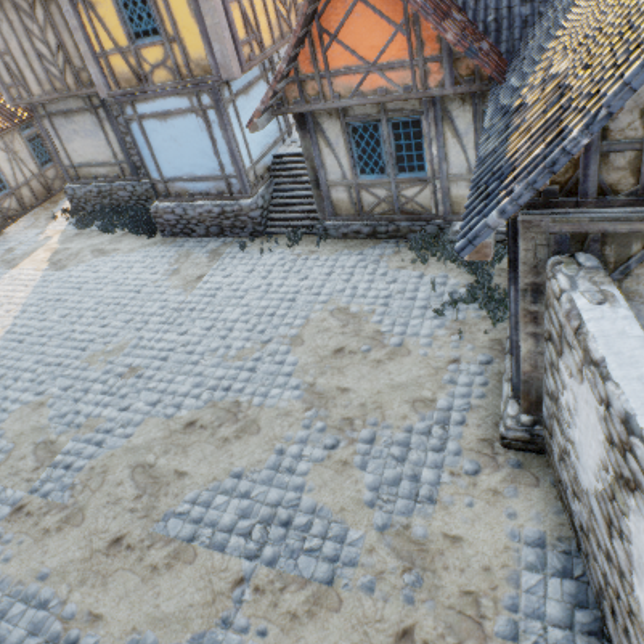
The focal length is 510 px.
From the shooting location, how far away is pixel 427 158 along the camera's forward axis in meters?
10.4

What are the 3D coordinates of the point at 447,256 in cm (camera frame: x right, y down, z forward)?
(259, -144, 1073)

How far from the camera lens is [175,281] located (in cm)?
1241

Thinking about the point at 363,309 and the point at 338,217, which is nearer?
the point at 363,309

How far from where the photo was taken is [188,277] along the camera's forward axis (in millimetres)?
12450

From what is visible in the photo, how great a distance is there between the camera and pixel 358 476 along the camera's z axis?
7460 millimetres

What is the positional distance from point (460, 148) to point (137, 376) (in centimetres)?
777

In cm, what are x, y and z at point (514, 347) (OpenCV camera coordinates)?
(244, 27, 678)

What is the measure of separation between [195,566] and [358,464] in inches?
97.8

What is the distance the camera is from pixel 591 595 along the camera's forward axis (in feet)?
19.4

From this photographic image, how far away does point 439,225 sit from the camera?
11.2 meters

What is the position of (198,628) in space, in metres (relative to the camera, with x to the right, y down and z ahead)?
(-1.45, 3.48, 6.42)

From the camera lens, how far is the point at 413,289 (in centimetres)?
1027

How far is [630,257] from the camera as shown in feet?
17.0

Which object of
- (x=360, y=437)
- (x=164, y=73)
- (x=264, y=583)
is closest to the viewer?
(x=264, y=583)

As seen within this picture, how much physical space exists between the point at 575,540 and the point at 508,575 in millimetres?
860

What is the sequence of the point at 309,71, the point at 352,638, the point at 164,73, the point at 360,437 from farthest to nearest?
the point at 164,73, the point at 309,71, the point at 360,437, the point at 352,638

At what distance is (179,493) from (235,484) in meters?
0.86

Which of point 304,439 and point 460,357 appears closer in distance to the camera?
point 304,439

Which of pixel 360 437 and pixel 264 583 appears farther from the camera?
pixel 360 437

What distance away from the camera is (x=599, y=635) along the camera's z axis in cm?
564

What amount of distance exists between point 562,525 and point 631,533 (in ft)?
7.51

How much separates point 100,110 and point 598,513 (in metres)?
15.3
